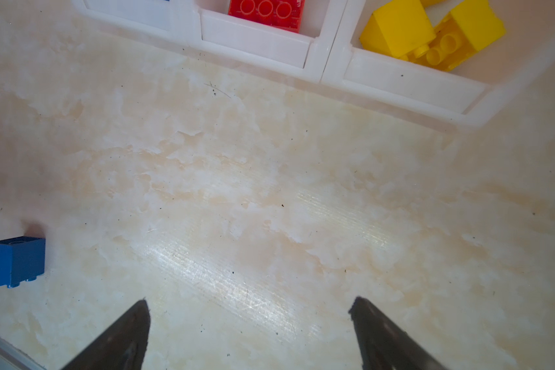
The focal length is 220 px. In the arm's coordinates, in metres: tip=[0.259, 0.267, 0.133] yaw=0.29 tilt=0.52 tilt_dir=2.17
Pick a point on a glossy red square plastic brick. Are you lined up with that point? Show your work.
Glossy red square plastic brick: at (279, 14)
Going straight down, the gripper lands at: (269, 245)
Offset right in the picture: about 0.013 m
Offset up in the picture: about 0.192 m
Picture right, in the arm's axes = (cos(yaw), sin(yaw)) = (cos(0.29), sin(0.29)) = (0.958, 0.286)
Picture up, in the arm's axes = (-sin(yaw), cos(yaw)) = (-0.286, 0.958)
Move = offset right * picture right + offset up * picture up = 0.013 * (0.958, 0.286) + 0.192 * (-0.286, 0.958) = (-0.042, 0.188) m
Target = tip + move = (0.259, 0.267) + (-0.042, 0.188) = (0.217, 0.455) m
Distance to move = sqrt((-0.042)^2 + 0.188^2) = 0.193 m
Lined up (within 0.02 m)? 0.193 >= 0.02, so no
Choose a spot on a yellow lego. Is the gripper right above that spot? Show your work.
Yellow lego: at (398, 34)
Going straight down, the gripper lands at: (269, 245)
Offset right in the picture: about 0.100 m
Offset up in the picture: about 0.158 m
Picture right, in the arm's axes = (cos(yaw), sin(yaw)) = (cos(0.29), sin(0.29)) = (0.958, 0.286)
Picture up, in the arm's axes = (-sin(yaw), cos(yaw)) = (-0.286, 0.958)
Move = offset right * picture right + offset up * picture up = 0.100 * (0.958, 0.286) + 0.158 * (-0.286, 0.958) = (0.051, 0.180) m
Target = tip + move = (0.259, 0.267) + (0.051, 0.180) = (0.310, 0.447) m
Distance to move = sqrt(0.051^2 + 0.180^2) = 0.187 m
Lined up (within 0.02 m)? 0.187 >= 0.02, so no
